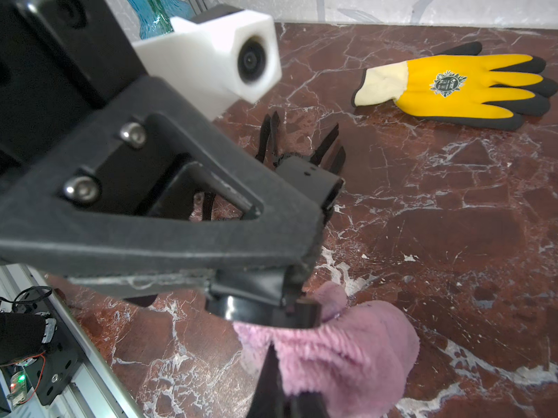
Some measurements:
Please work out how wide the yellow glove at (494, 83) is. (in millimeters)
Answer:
98
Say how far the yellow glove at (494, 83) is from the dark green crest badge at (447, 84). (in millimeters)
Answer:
54
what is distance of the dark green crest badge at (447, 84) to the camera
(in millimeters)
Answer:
332
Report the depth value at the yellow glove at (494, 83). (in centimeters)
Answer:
31.4
